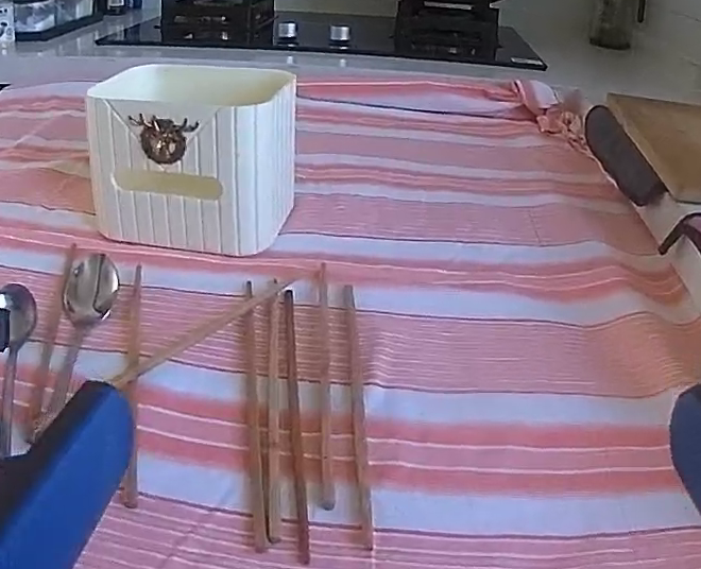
Which lies at the greater depth: the surface at (x=603, y=39) or the surface at (x=271, y=273)?
The surface at (x=603, y=39).
Tell me how far into the scene the surface at (x=570, y=461) sits, measured from the camera. Answer in centimetres. Round it.
~34 centimeters.
The surface at (x=155, y=249) and the surface at (x=320, y=21): which of them is farther from the lens?
The surface at (x=320, y=21).
Which would the camera see as farther away: the surface at (x=511, y=293) or the surface at (x=515, y=555)?
The surface at (x=511, y=293).
The surface at (x=271, y=273) and the surface at (x=570, y=461): distance, in centimetres? Round it.
~27 centimeters.
